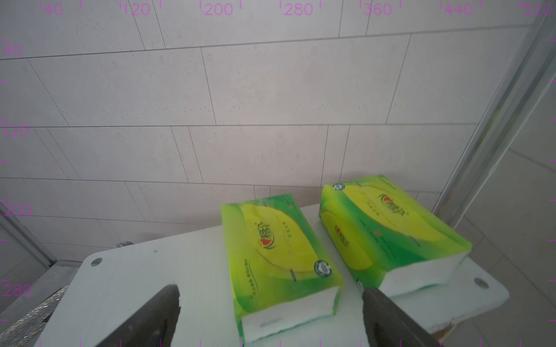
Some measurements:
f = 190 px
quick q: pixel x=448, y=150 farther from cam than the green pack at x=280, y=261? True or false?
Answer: True.
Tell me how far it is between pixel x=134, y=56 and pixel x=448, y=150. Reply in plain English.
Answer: Around 57.4 centimetres, point to point.
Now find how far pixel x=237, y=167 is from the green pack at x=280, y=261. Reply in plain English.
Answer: 27.5 centimetres or so.
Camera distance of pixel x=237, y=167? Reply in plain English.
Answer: Estimated at 42.9 centimetres.
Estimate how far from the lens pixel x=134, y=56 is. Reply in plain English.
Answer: I'd estimate 32.9 centimetres.
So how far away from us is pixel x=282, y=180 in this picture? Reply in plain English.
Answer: I'd estimate 43.4 centimetres.
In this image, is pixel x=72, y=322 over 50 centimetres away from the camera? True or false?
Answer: False.
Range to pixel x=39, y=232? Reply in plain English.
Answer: Close to 65.9 centimetres.
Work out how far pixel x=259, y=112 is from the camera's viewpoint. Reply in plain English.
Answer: Roughly 35.8 centimetres.
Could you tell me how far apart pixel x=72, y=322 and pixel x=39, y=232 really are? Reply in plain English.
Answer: The distance is about 72.0 centimetres.
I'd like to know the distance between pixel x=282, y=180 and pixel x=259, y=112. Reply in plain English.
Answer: Approximately 14.5 centimetres.
